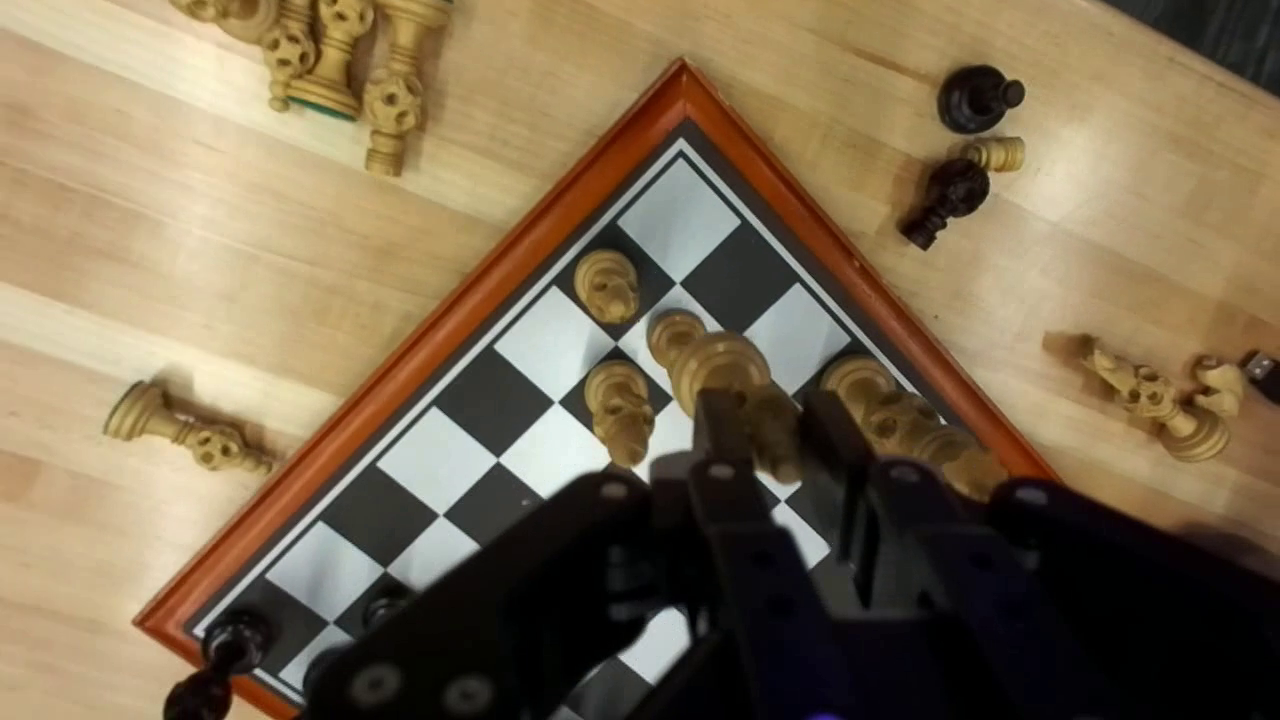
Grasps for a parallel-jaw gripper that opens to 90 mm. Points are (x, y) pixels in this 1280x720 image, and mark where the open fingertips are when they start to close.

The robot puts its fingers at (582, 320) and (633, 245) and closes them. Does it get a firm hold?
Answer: Yes

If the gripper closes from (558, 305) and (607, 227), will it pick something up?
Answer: No

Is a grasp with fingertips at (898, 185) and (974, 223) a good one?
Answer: Yes

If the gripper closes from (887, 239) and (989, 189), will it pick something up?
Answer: Yes

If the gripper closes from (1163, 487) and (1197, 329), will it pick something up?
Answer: Yes

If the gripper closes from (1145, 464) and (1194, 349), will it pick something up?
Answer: Yes

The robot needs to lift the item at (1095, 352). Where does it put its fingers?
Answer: [[1128, 465], [1154, 317]]

